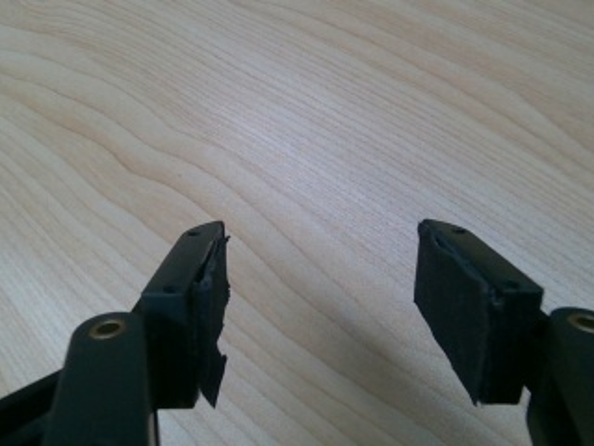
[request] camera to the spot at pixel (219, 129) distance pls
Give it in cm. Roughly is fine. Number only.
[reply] 18
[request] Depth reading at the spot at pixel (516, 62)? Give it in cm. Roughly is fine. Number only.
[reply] 18
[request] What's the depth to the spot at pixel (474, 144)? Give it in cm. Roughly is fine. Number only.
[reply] 17
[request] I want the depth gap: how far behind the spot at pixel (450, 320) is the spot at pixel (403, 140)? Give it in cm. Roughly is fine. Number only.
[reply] 9
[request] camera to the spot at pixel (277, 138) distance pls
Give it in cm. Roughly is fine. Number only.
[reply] 18
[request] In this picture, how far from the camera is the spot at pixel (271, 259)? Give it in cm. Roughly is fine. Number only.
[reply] 15
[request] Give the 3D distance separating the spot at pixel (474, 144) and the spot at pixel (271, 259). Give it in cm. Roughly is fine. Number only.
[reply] 9
